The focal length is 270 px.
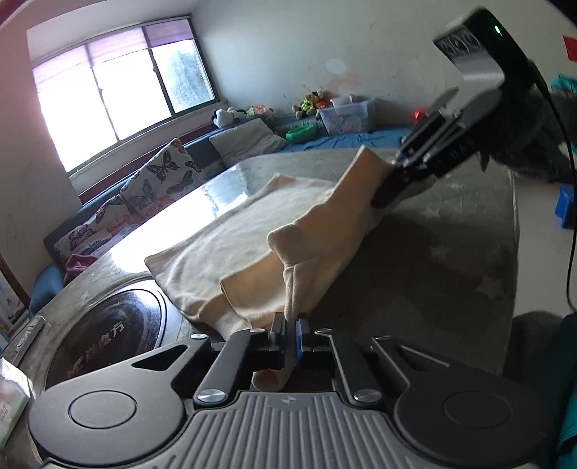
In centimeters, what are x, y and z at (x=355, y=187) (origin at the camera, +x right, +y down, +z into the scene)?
(5.4, -5.4, 21.1)

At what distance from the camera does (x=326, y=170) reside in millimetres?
482

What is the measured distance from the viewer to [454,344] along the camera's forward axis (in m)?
0.145

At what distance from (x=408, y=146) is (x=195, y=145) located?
213.4 centimetres

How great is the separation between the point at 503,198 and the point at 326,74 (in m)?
2.296

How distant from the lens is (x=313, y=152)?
0.626 meters

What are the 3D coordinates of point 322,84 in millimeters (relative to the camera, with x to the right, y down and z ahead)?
(301, -1525, 2066)

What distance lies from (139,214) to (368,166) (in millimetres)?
1812

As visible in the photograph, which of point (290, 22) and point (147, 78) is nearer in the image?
point (290, 22)

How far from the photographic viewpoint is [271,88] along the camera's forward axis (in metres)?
2.415

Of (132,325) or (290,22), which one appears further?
(290,22)

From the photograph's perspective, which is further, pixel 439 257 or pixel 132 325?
pixel 132 325

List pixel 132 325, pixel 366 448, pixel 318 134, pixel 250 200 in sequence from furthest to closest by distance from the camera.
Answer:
pixel 318 134 → pixel 250 200 → pixel 132 325 → pixel 366 448

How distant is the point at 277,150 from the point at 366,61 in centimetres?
109.4

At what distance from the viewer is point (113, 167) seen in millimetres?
2107

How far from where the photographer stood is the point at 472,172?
32.3 cm

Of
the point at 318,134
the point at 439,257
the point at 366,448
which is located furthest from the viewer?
the point at 318,134

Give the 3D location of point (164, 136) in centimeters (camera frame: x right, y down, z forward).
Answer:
(-132.9, -124.1, 245.1)

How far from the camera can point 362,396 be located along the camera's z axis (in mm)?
61

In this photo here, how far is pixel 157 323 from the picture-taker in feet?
0.854

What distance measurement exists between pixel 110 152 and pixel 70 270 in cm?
150.9

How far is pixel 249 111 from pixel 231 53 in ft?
2.735

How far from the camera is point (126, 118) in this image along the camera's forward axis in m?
2.174
